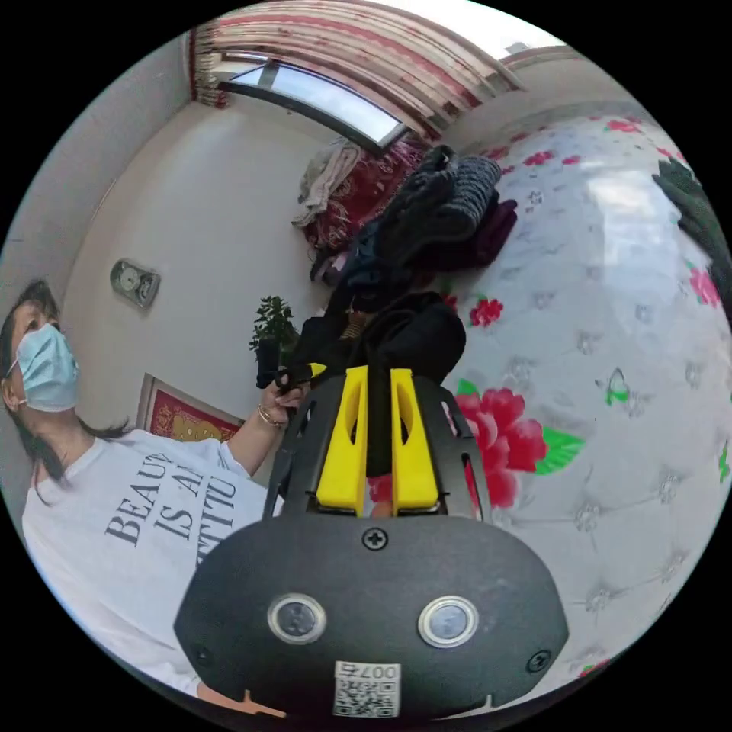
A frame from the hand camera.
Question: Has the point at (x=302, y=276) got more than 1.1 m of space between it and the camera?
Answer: yes

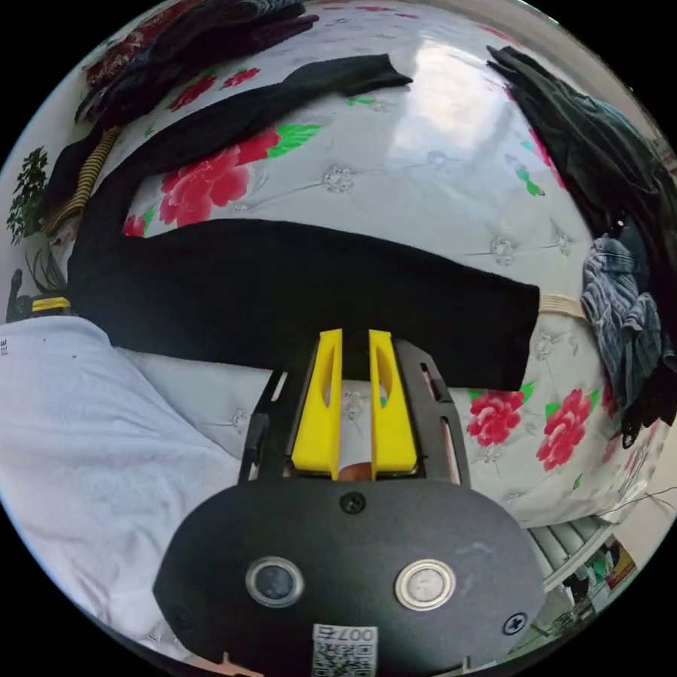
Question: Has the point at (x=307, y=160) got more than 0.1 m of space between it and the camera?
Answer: yes

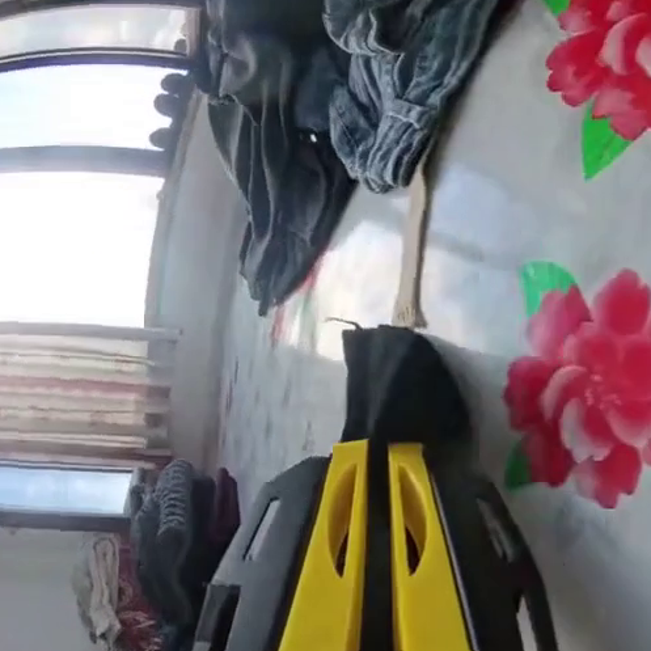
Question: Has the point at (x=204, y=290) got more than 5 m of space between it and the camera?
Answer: no

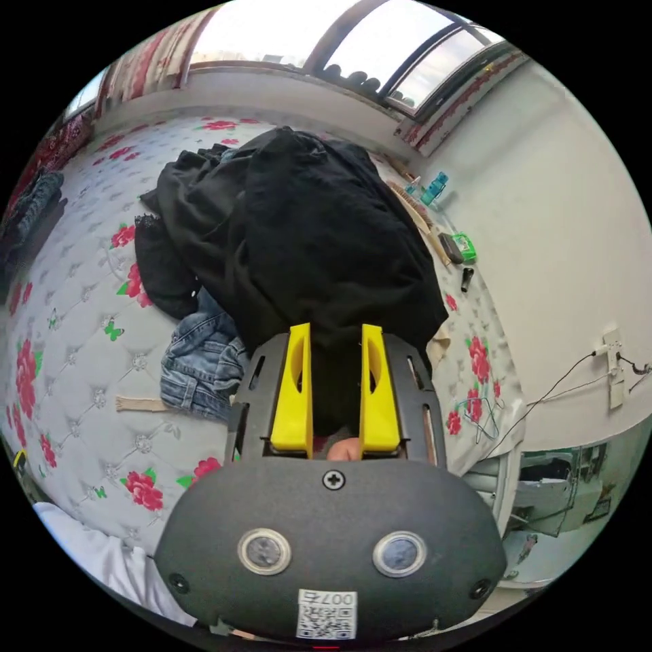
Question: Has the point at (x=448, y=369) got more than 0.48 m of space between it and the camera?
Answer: yes

